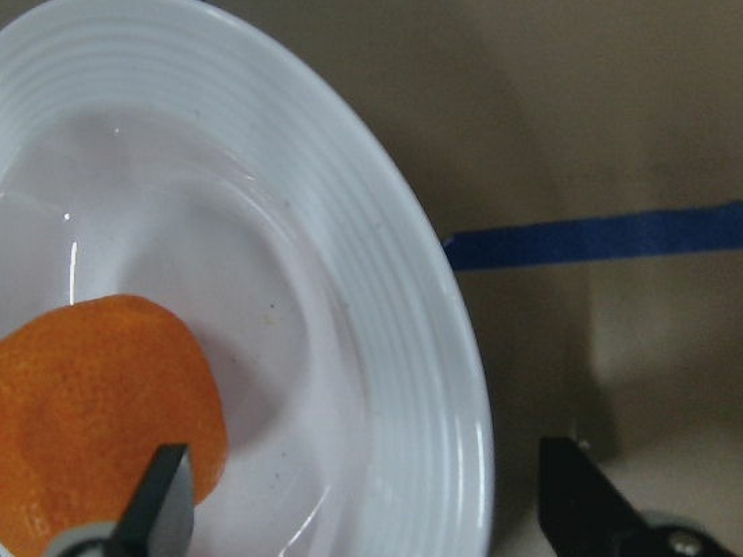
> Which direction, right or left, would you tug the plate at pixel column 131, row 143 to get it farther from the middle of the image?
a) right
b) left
b
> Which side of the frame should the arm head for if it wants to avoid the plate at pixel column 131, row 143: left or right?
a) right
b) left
a
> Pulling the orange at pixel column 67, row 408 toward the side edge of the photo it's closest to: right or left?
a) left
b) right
a
